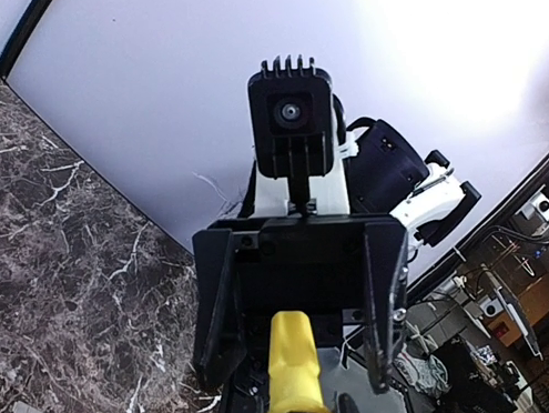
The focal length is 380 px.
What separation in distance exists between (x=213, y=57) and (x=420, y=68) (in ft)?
1.264

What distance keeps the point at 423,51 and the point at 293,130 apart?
1.933ft

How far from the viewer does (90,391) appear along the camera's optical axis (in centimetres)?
35.4

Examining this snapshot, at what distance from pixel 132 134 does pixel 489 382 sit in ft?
11.645

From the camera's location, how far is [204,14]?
2.078 ft

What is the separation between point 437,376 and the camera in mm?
3150

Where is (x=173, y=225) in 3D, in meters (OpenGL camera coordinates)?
(-0.210, -0.040, -0.775)

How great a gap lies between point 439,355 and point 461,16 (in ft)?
11.491

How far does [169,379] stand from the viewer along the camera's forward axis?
45.3 cm

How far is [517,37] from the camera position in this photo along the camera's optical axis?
595mm

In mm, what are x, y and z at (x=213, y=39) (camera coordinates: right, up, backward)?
(-114, 306, -648)

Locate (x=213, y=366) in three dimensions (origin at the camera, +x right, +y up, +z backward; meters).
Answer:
(-0.021, -0.054, -0.121)

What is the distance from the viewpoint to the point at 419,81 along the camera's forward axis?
2.131 ft

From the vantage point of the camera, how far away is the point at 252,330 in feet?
0.627

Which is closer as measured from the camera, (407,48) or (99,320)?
(99,320)

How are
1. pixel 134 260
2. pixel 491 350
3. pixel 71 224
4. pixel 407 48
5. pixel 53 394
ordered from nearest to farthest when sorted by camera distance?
1. pixel 53 394
2. pixel 71 224
3. pixel 134 260
4. pixel 407 48
5. pixel 491 350

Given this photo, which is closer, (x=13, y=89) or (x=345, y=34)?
(x=345, y=34)

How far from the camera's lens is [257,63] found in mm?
659

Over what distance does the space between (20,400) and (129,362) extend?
159mm

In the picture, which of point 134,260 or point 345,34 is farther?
point 345,34

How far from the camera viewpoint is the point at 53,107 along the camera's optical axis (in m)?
0.702

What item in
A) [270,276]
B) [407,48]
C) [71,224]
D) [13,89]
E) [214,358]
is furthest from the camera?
[13,89]

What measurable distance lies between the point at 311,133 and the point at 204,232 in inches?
2.71
